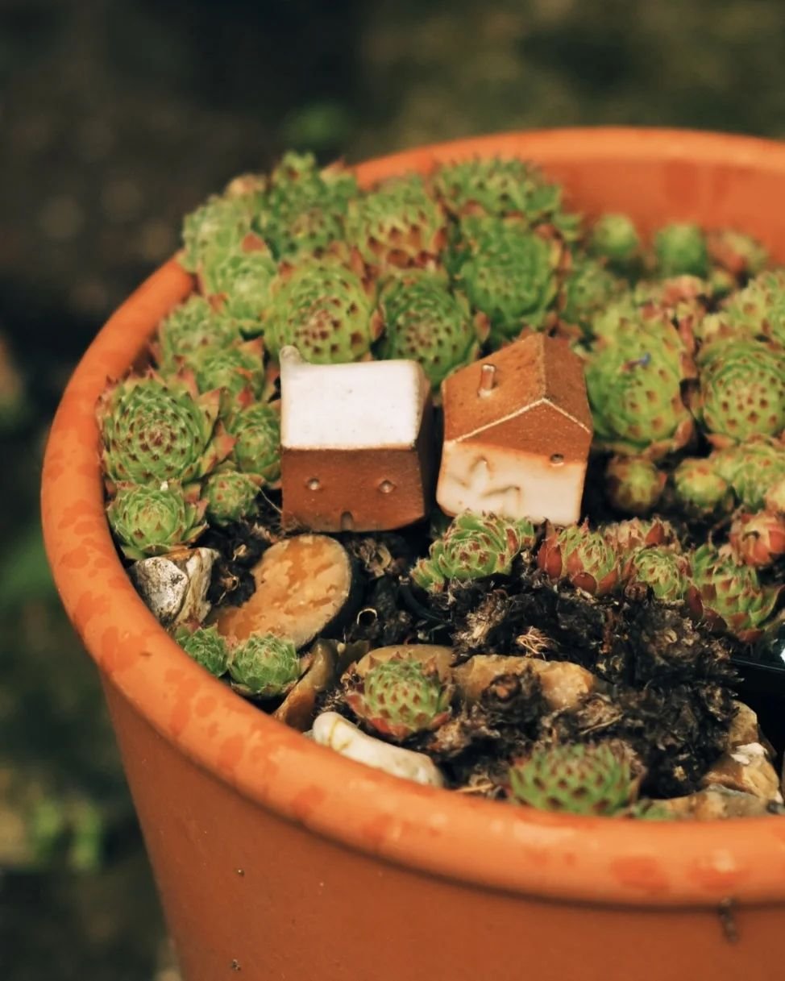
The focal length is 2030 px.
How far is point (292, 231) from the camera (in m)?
0.365
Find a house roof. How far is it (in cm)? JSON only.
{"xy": [350, 403], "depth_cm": 32.1}
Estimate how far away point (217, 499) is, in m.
0.333
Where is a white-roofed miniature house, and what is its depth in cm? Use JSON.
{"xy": [355, 443], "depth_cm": 31.8}
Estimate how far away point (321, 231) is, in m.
0.363
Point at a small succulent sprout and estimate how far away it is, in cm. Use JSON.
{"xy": [639, 385], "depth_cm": 34.0}
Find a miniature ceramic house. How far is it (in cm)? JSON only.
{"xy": [517, 434], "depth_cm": 31.7}
